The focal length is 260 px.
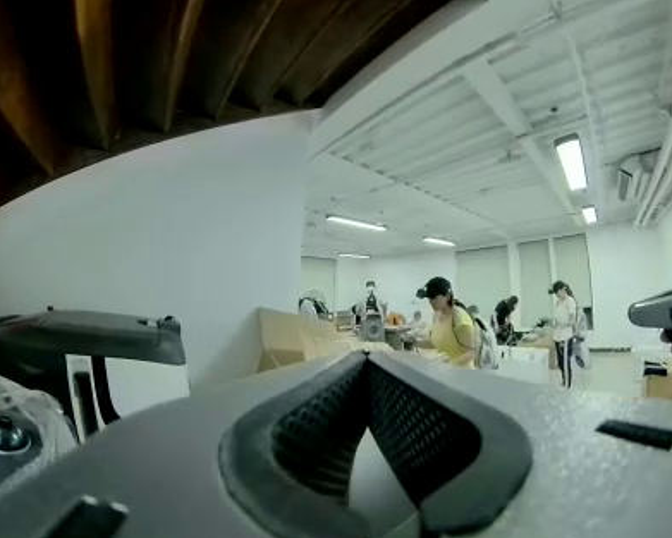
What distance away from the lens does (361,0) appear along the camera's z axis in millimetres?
693

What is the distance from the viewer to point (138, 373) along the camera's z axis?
0.653m

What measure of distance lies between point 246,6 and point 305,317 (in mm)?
1510

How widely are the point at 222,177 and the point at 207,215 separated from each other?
0.223 m

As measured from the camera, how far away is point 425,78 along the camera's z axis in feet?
3.541

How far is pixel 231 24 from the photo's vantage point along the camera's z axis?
1.979 feet

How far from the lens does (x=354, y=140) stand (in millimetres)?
2155

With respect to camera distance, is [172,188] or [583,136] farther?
[583,136]

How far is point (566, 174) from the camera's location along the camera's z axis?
1.692 meters

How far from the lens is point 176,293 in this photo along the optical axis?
117.8 centimetres

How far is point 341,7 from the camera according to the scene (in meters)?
0.646

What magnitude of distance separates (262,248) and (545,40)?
2060 millimetres

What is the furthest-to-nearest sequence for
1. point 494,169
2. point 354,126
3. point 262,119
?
point 494,169 > point 354,126 > point 262,119

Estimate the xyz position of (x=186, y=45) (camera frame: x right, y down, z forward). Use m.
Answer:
(-0.525, -0.722, 0.614)

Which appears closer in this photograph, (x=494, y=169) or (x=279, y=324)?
(x=279, y=324)

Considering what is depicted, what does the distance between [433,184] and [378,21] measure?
2466 millimetres

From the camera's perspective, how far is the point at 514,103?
1.359 m

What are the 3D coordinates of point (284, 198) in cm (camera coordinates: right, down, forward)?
(-32.5, -43.3, 155.7)

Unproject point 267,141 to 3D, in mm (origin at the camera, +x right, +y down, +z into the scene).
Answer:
(-430, -761, 1432)

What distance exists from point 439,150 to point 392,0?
67.03 inches

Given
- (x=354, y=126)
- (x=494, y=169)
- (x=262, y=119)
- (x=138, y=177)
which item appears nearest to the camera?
(x=138, y=177)

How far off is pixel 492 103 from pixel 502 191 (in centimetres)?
217.7

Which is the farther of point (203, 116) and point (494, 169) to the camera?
point (494, 169)
